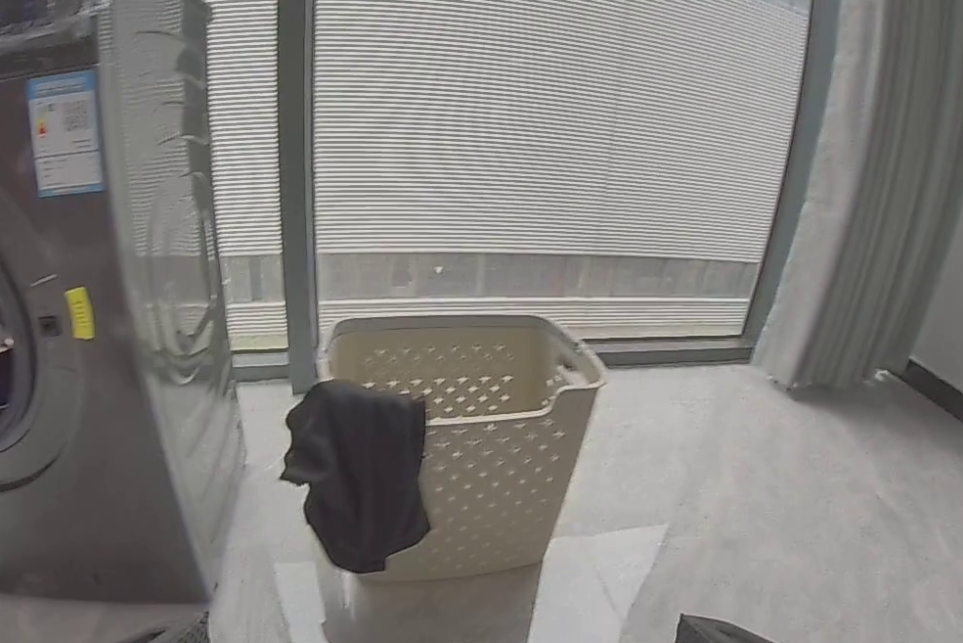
Input: Edge to edge, how wide is the garment at (x=360, y=441) (meters)?
Output: 0.158
Input: For my depth test, please say which of the garment at (x=360, y=441) and the laundry basket at (x=509, y=384) is the farther object.
Output: laundry basket
